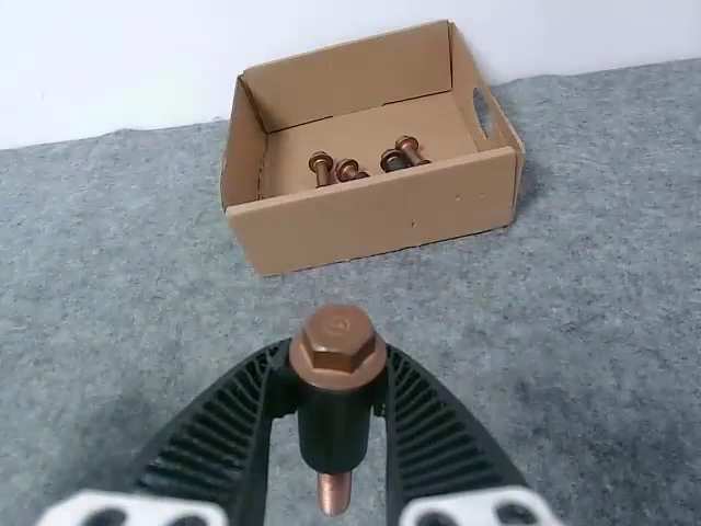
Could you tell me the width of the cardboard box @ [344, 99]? I'd say 20.0 centimeters.
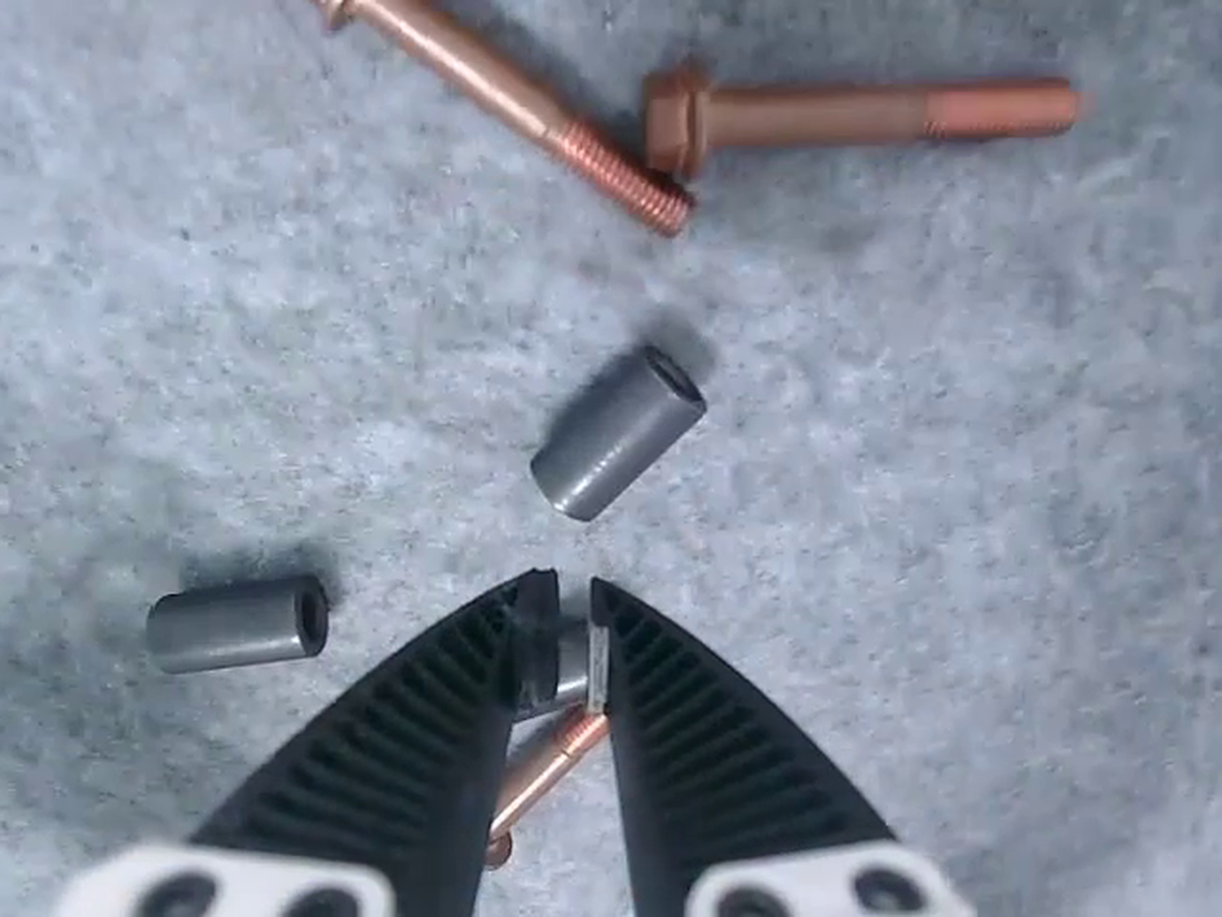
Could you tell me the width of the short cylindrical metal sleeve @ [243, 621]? I'd say 1.8 centimeters.
